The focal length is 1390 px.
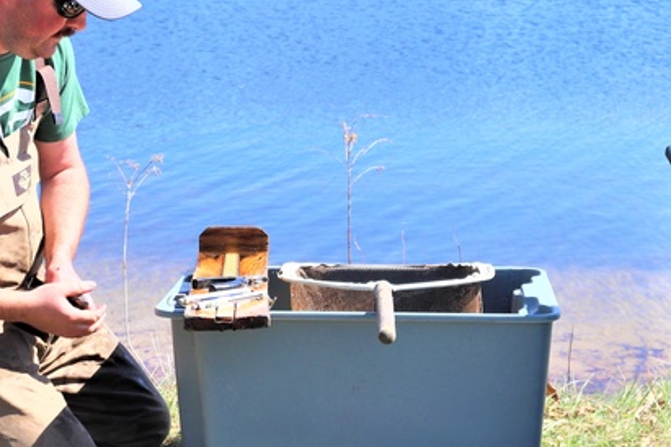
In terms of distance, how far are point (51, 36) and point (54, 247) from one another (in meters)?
0.59

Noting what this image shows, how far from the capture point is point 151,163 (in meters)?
8.63

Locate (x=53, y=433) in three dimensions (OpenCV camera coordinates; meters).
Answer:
(-0.66, 0.50, 3.39)

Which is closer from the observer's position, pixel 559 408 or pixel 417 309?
pixel 417 309

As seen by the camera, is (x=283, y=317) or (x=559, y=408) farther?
(x=559, y=408)

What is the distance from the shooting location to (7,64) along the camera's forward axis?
346 centimetres

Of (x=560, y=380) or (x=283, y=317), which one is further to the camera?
(x=560, y=380)

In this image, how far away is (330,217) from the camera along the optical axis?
791cm

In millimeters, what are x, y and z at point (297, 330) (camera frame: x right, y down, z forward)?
(-84, 245, 3195)

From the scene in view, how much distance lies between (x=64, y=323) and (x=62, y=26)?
0.69m

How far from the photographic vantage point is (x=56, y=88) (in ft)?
12.0

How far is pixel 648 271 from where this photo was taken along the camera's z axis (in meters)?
6.89

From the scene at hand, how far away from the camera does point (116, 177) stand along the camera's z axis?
870 centimetres

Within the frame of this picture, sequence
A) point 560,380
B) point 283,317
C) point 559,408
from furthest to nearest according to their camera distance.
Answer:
point 560,380 → point 559,408 → point 283,317

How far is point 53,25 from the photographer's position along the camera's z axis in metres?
3.32

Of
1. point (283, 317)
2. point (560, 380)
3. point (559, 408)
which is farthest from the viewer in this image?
point (560, 380)

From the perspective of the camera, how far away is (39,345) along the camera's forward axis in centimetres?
371

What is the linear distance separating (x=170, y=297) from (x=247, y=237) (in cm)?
29

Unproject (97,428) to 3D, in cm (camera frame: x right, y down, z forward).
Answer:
(-63, 55, 380)

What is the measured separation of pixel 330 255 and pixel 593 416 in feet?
10.9

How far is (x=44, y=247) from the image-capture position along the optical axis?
3.70 metres

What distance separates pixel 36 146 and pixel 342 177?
5.06 meters

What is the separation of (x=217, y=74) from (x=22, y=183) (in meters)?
8.05
